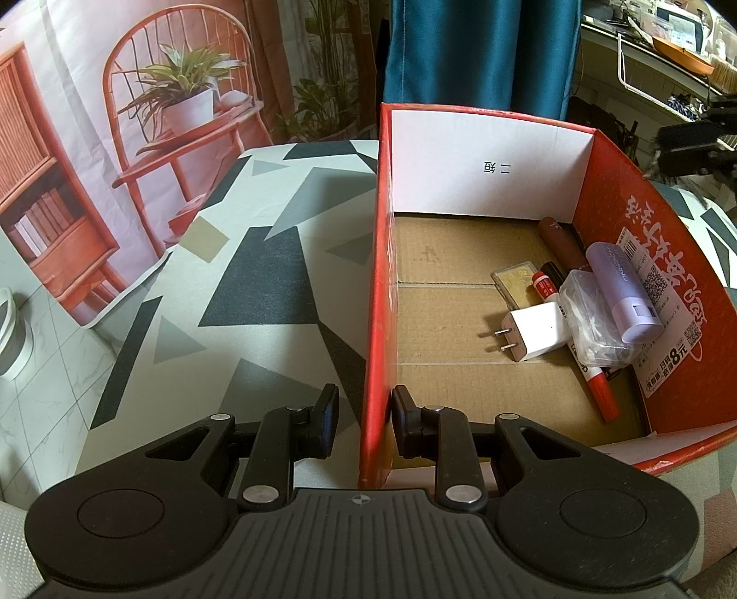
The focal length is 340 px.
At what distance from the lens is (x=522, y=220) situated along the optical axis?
348 millimetres

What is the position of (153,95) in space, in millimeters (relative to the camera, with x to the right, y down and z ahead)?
(-500, -514, 572)

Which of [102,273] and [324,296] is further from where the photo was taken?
[102,273]

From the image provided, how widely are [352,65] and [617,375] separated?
3.974 feet

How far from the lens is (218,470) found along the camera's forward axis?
7.5cm

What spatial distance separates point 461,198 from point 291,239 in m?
0.185

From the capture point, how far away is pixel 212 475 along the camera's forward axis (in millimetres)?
70

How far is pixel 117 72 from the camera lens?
0.463m

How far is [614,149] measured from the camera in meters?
0.237

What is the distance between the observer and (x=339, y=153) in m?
0.482

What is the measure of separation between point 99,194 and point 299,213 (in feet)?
1.979

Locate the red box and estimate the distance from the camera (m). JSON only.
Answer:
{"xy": [376, 295], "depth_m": 0.136}

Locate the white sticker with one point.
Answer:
[668,334]

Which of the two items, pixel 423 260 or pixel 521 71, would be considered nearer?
pixel 423 260

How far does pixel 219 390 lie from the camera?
0.833 feet

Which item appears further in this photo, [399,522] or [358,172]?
[358,172]

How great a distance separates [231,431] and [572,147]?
37.3cm

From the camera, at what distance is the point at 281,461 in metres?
0.072

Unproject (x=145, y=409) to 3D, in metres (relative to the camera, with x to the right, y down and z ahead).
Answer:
(-0.189, 0.083, 0.245)
